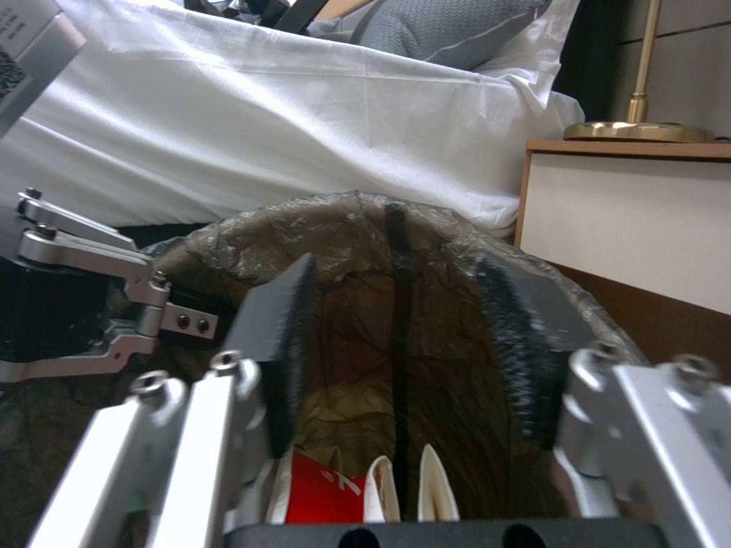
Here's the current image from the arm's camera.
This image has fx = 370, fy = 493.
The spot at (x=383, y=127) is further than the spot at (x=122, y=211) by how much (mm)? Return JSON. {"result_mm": 134}
